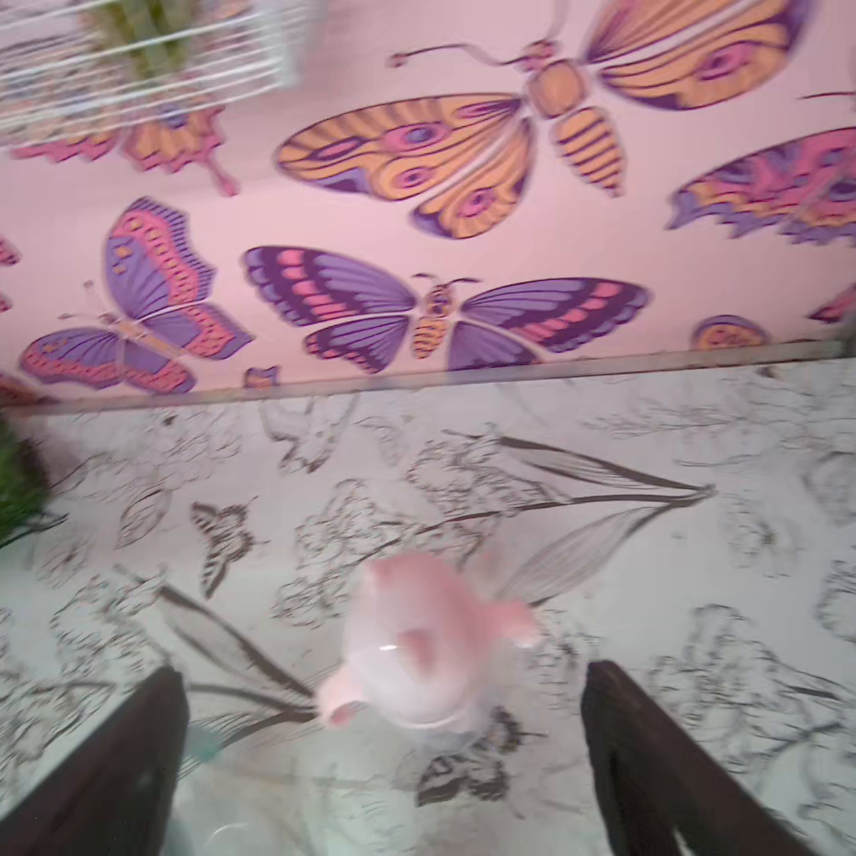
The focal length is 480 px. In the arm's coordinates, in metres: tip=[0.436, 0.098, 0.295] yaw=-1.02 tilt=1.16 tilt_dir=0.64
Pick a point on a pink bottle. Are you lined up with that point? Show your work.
Pink bottle: at (422, 631)
Going straight down, the gripper lands at: (472, 799)
Offset right in the picture ~ -0.005 m
Offset up in the picture ~ 0.042 m
Picture right, in the arm's axes = (cos(yaw), sin(yaw)) = (cos(-1.02), sin(-1.02)) = (0.523, -0.852)
Picture up, in the arm's axes = (-sin(yaw), cos(yaw)) = (0.852, 0.523)
Move = offset right * picture right + offset up * picture up = -0.005 * (0.523, -0.852) + 0.042 * (0.852, 0.523) = (0.033, 0.026) m
Goal = tip + move = (0.436, 0.098) + (0.033, 0.026) = (0.469, 0.124) m
Length of the move = sqrt(0.033**2 + 0.026**2) = 0.042 m
Lined up (within 0.02 m)? 0.042 >= 0.02, so no
